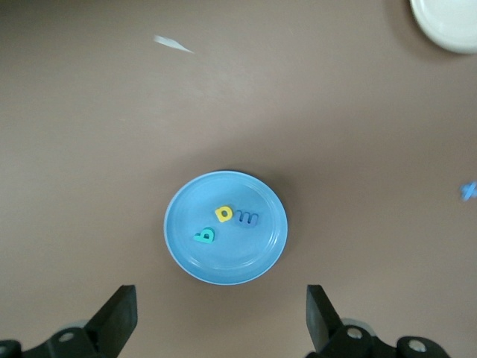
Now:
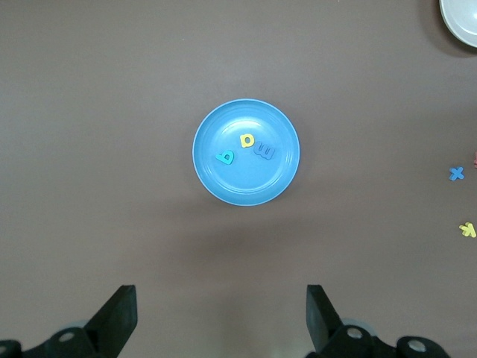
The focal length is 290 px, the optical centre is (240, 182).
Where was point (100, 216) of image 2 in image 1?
hidden
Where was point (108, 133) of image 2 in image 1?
[70, 234]
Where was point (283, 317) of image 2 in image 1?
out of view
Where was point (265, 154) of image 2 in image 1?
[248, 223]
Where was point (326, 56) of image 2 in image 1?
[294, 100]
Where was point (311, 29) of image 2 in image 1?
[272, 73]
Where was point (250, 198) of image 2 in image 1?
[242, 274]
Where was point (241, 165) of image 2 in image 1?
[223, 241]
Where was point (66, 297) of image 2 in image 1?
out of view
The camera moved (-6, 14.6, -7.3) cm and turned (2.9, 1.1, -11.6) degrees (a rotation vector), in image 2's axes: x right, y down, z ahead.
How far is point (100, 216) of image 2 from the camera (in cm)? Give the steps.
Match in image 1: hidden, so can't triangulate
Depth by eye ≈ 57.7 cm
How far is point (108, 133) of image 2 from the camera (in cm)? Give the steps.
Match in image 1: (70, 234)
Lens distortion: small
Without the rotation = (70, 234) rotated by (-2.9, -1.1, 11.6) degrees = (53, 213)
Shift in y = 213 − 133 = 80 px
Pixels from centre = 213 − 182 = 31 px
Depth = (focal length × move down − pixels from centre × move ahead) ÷ shift = (290 × 14.6 − 31 × (-7.3)) ÷ 80 = (4234 − (-226.3)) ÷ 80 = 4460.3 ÷ 80 = 55.8 cm
